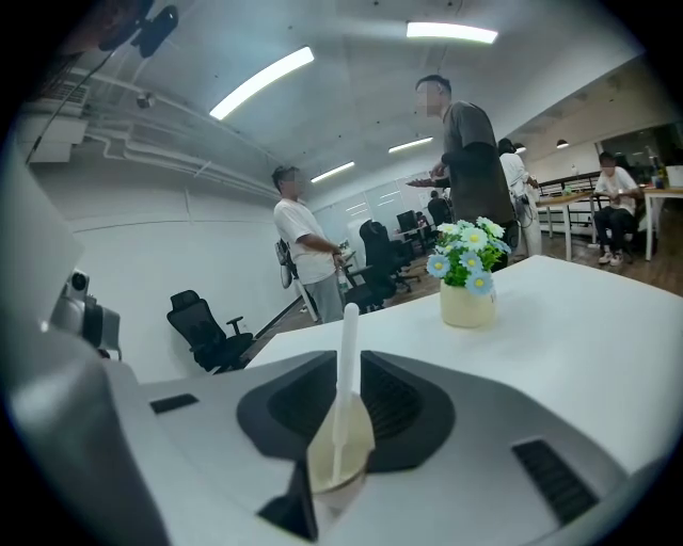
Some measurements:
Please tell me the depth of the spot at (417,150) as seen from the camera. 404.4 cm
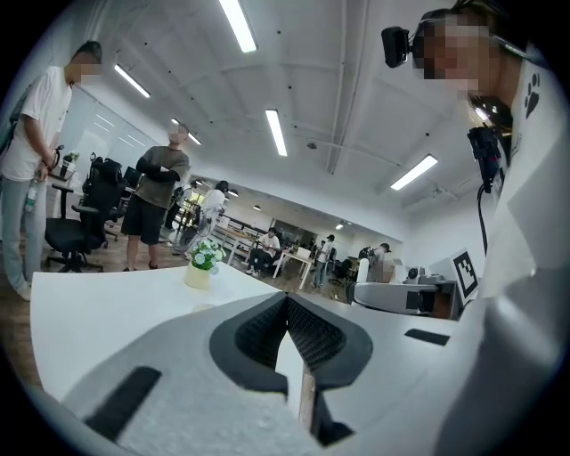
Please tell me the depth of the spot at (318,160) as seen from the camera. 367.2 cm
